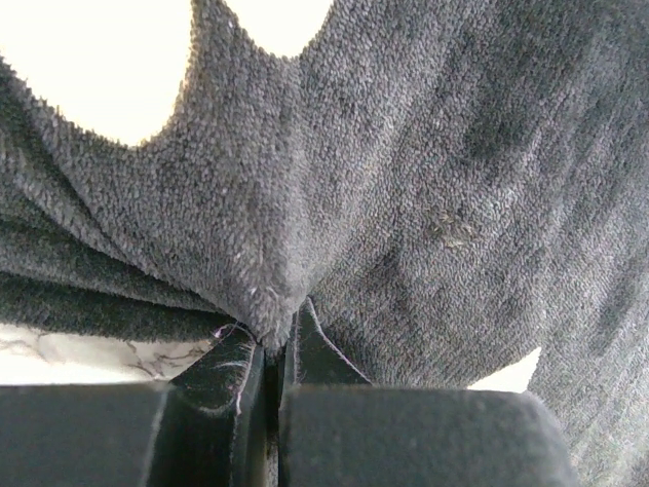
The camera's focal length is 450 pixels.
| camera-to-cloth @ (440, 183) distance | 140 millimeters |
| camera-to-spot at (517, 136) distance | 144 millimeters |
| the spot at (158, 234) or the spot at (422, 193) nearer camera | the spot at (158, 234) |
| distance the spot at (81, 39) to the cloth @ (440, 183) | 103 millimeters |
